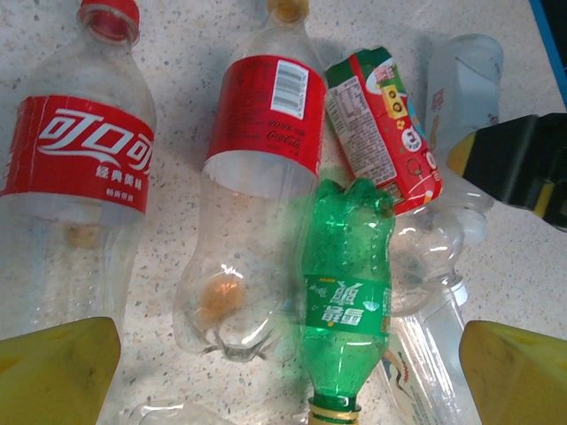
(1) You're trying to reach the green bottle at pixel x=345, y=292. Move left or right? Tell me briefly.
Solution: right
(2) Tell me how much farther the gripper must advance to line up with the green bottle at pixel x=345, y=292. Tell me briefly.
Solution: Around 9.1cm to go.
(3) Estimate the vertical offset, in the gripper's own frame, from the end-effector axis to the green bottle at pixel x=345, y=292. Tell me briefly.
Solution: It's 6.0cm down in the gripper's frame.
